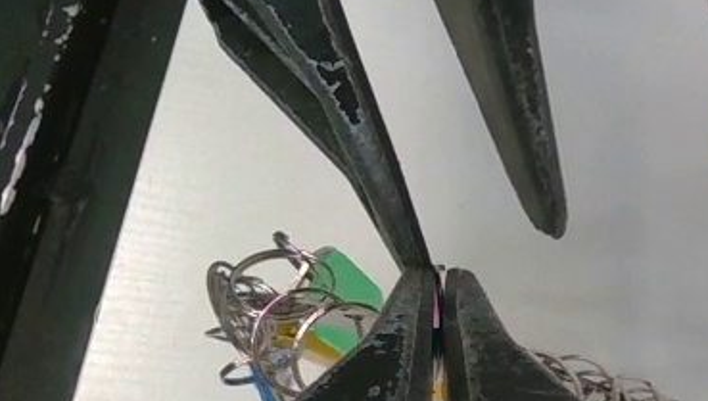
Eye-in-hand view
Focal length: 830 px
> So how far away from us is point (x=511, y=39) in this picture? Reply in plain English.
Depth: 5.5 inches.
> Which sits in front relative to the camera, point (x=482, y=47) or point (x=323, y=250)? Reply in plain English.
Point (x=482, y=47) is nearer the lens.
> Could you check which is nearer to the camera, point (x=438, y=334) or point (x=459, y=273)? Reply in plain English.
It's point (x=438, y=334).
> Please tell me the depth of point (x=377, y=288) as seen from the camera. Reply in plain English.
It's 11.8 inches away.
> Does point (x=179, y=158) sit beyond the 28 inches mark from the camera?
No.
